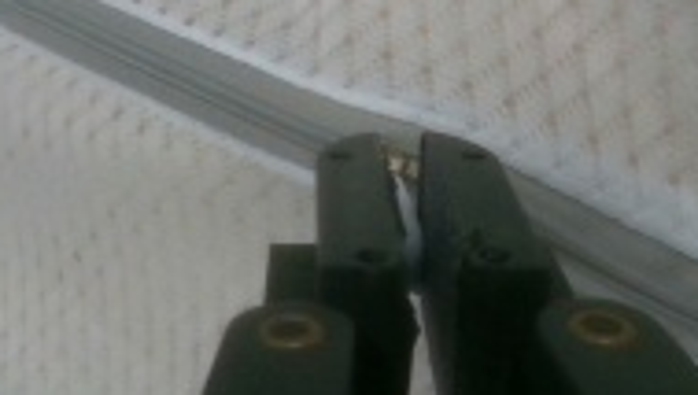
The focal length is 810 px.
1. Could you tell me how far apart the spot at [448, 182] and the spot at [637, 86] really are? Measure in meters. No need to be exact. Number only.
0.05
2. From the camera, how far is the spot at [448, 182]? Measure in meters. No need to be exact. Number only.
0.09
3. Tell me the distance from the viewpoint to the spot at [374, 190]. Measure in meters. No need to be exact. Number only.
0.09
4. Could you work out the distance between the spot at [374, 190] and the spot at [600, 142]? Measure in meters. No need to be exact. Number only.
0.05
